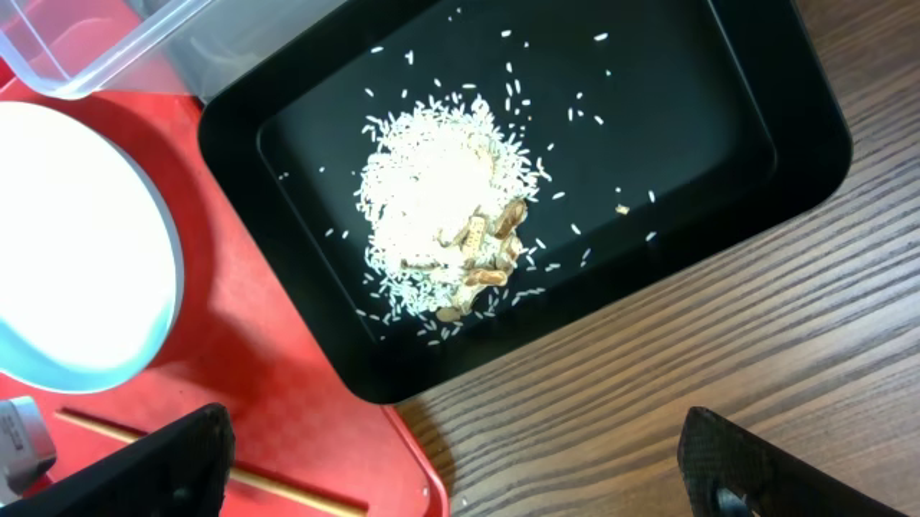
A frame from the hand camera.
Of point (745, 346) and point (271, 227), point (271, 227) is higher.
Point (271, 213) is 1.9 cm above the table.
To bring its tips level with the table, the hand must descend 18.2 cm.
